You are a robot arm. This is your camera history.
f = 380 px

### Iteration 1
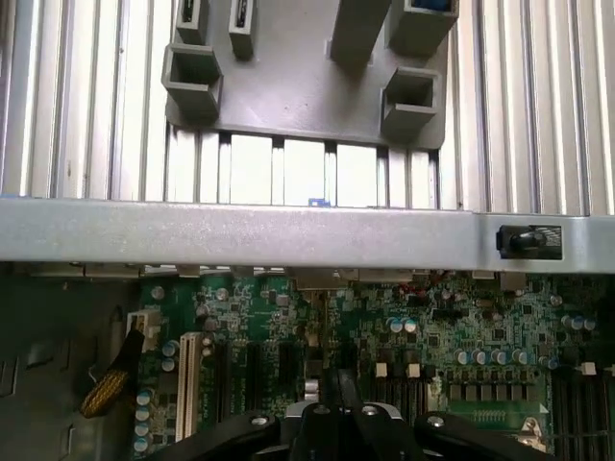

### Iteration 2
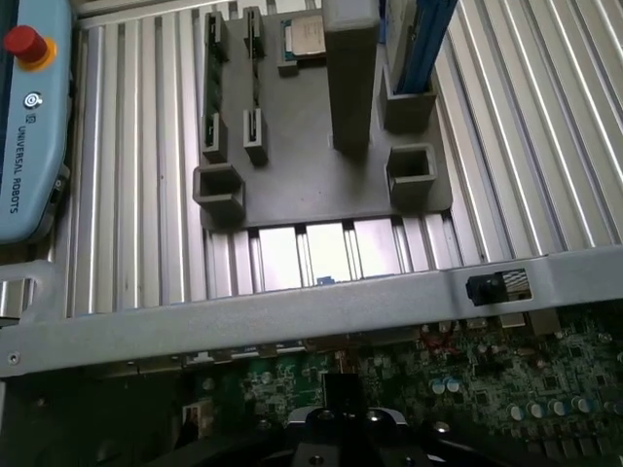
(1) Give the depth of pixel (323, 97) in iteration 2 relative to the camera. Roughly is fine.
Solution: About 0.34 m
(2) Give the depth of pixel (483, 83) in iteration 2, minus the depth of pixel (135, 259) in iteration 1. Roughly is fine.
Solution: 0.24 m
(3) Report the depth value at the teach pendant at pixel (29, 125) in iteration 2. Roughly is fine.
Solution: About 0.32 m
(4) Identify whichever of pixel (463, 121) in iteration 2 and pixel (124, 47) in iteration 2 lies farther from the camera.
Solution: Pixel (124, 47) in iteration 2
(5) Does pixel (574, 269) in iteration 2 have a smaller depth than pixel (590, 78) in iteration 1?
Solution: Yes
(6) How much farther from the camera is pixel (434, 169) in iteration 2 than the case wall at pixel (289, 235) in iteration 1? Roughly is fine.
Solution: 0.17 m
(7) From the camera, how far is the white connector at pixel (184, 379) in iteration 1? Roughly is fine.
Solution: About 0.23 m
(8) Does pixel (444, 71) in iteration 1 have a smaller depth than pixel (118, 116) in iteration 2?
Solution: Yes
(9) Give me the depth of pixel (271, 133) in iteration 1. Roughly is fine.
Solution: About 0.28 m
